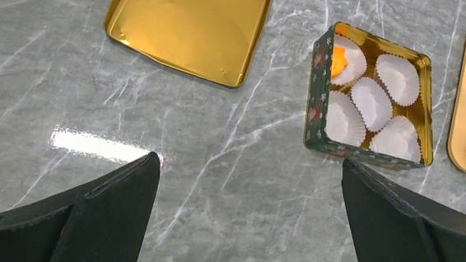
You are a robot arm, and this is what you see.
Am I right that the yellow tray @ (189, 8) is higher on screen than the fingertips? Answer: yes
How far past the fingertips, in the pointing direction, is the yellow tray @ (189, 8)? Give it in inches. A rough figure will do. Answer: 12 in
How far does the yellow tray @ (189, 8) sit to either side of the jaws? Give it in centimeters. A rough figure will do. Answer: 9 cm to the left
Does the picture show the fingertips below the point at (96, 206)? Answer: no
